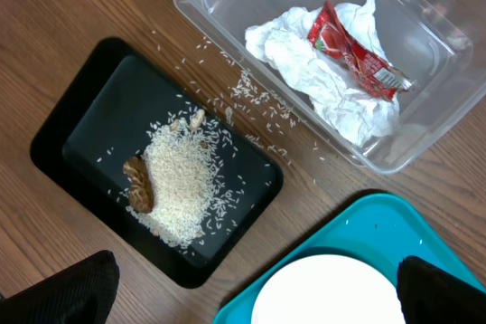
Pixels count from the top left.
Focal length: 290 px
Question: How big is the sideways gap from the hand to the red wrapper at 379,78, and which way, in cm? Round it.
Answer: Right by 12 cm.

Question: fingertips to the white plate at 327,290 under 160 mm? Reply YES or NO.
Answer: NO.

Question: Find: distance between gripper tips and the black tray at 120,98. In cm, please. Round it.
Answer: 35 cm.

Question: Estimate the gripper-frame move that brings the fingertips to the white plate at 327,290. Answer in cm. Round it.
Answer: Right by 8 cm, down by 23 cm and forward by 19 cm.

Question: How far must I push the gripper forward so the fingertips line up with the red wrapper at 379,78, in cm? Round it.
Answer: 24 cm.

